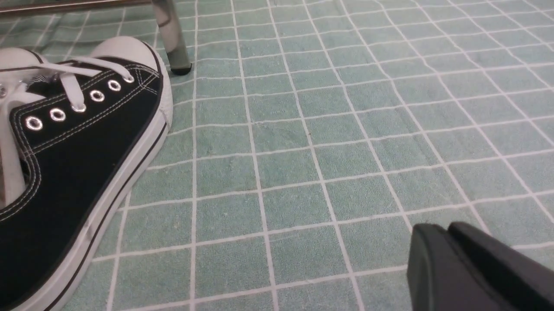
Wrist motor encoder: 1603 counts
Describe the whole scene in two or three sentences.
A black canvas sneaker with white laces and a white sole sits on a pale green tiled floor at the left. Behind it is part of a metal frame with a leg standing on a dark foot. A dark shape, probably part of the gripper, shows in the bottom right corner.
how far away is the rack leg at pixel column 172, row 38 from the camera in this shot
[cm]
~37.0 centimeters
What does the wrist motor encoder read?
1603 counts
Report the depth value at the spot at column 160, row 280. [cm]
~23.1 centimeters
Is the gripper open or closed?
I can't tell for sure, because only a dark part of it shows at the edge of the photo.
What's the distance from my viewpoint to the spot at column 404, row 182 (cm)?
~28.2 centimeters
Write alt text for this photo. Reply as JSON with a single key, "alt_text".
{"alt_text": "A black sneaker with white laces on a green tiled floor, near the leg of a metal rack"}
